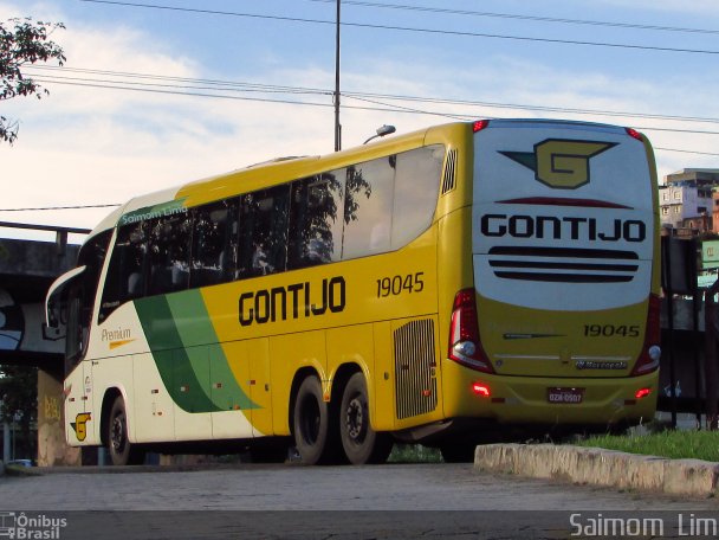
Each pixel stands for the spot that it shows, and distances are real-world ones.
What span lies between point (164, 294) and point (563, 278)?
7377 mm

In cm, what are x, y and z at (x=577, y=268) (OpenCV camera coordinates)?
(226, -2, 1663)

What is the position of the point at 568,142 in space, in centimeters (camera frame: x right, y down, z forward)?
(219, -133, 1684)

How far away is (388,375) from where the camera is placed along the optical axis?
17000mm

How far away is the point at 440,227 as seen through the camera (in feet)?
53.6

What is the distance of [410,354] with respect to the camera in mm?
16688

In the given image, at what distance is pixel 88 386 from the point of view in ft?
83.0

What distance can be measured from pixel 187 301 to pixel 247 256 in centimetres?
186

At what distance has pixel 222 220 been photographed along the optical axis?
68.3 feet

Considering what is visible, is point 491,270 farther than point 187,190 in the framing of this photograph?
No

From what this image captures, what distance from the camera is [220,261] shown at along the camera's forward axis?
20594mm

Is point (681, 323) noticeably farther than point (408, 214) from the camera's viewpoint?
Yes

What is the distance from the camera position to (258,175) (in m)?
20.1

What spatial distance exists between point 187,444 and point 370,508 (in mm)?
12199

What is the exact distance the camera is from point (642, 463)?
11.1m

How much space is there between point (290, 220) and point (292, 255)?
459mm

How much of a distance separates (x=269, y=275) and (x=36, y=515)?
376 inches

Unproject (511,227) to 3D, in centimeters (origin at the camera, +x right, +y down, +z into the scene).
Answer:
(155, -43, 1642)

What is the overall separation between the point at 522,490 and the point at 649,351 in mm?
5692

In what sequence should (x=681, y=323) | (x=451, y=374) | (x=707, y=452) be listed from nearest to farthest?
(x=707, y=452) < (x=451, y=374) < (x=681, y=323)

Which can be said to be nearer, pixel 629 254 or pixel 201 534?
pixel 201 534

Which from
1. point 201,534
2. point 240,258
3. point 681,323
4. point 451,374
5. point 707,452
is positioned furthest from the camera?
point 681,323

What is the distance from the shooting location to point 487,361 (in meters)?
16.2
